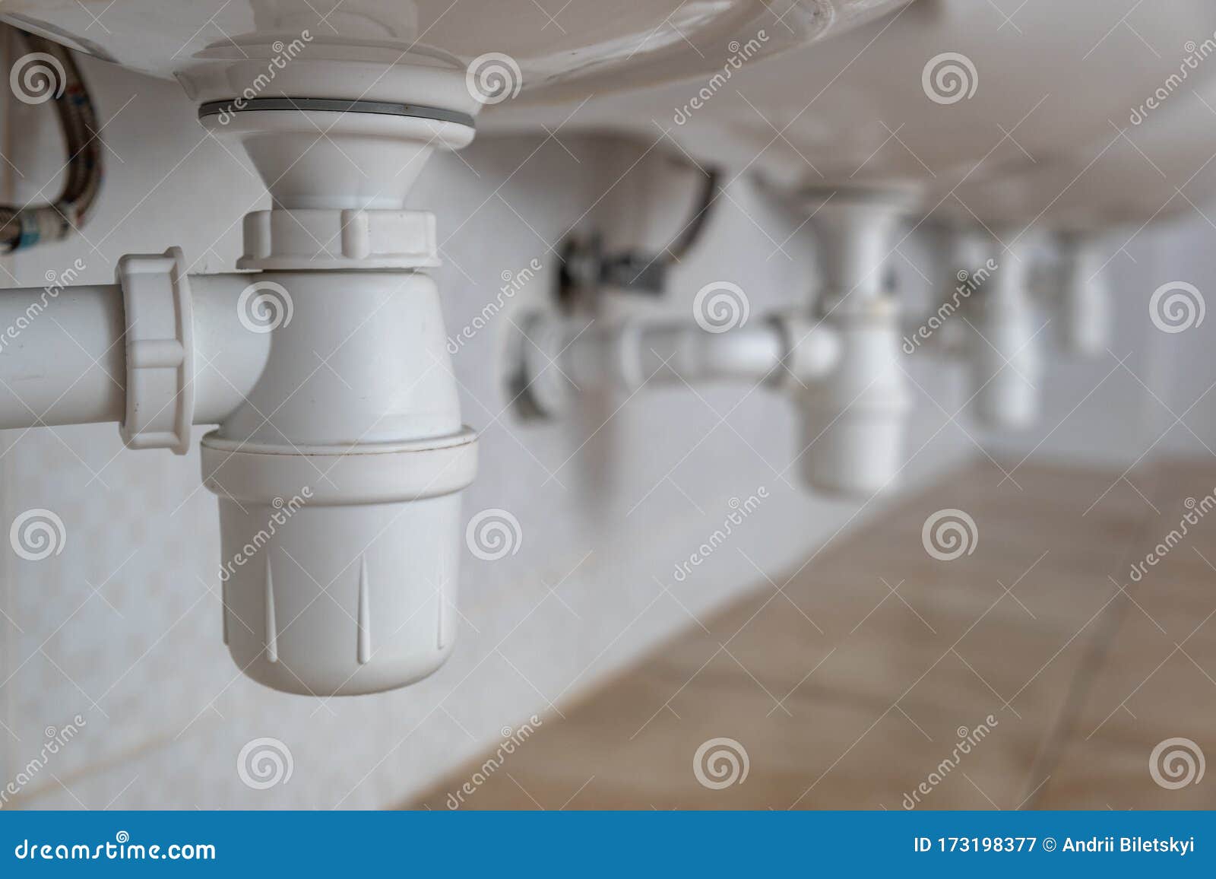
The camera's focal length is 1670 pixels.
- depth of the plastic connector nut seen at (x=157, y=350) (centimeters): 56.4
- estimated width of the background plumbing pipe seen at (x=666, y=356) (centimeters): 3.5
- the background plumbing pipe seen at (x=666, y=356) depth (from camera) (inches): 36.2
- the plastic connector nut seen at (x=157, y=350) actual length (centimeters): 6.5
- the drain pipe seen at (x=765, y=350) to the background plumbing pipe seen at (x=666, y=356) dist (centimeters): 5.5
